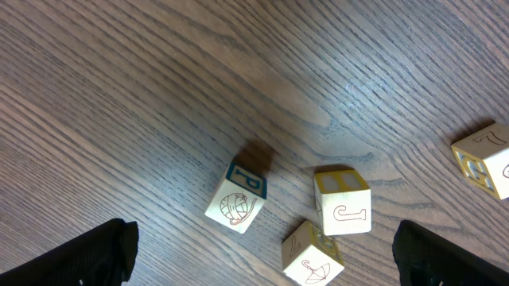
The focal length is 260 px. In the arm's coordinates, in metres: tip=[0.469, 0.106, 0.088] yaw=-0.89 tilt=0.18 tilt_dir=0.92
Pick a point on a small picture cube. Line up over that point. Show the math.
Small picture cube: at (239, 197)
Going straight down, the gripper lands at: (259, 154)
Offset right in the image ≈ -0.011 m
Offset up in the image ≈ -0.018 m
Image right, in the arm's axes = (cos(yaw), sin(yaw)) = (cos(-0.89), sin(-0.89)) = (0.629, -0.777)
Image up, in the arm's axes = (-sin(yaw), cos(yaw)) = (0.777, 0.629)
Move = offset right × image right + offset up × image up = -0.011 × (0.629, -0.777) + (-0.018) × (0.777, 0.629) = (-0.021, -0.003) m
Target = tip + move = (0.469, 0.106) + (-0.021, -0.003) = (0.448, 0.103) m
Distance to move = √((-0.021)² + (-0.003)²) = 0.021 m
Already lined up (within 0.02 m)? 0.021 ≥ 0.02, so no
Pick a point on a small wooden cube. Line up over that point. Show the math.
Small wooden cube: at (342, 187)
Going straight down, the gripper lands at: (259, 154)
Offset right in the image ≈ 0.052 m
Offset up in the image ≈ -0.012 m
Image right, in the arm's axes = (cos(yaw), sin(yaw)) = (cos(-0.89), sin(-0.89)) = (0.629, -0.777)
Image up, in the arm's axes = (-sin(yaw), cos(yaw)) = (0.777, 0.629)
Move = offset right × image right + offset up × image up = 0.052 × (0.629, -0.777) + (-0.012) × (0.777, 0.629) = (0.023, -0.048) m
Target = tip + move = (0.469, 0.106) + (0.023, -0.048) = (0.492, 0.058) m
Distance to move = √(0.023² + (-0.048)²) = 0.053 m
Already lined up (within 0.02 m)? 0.053 ≥ 0.02, so no
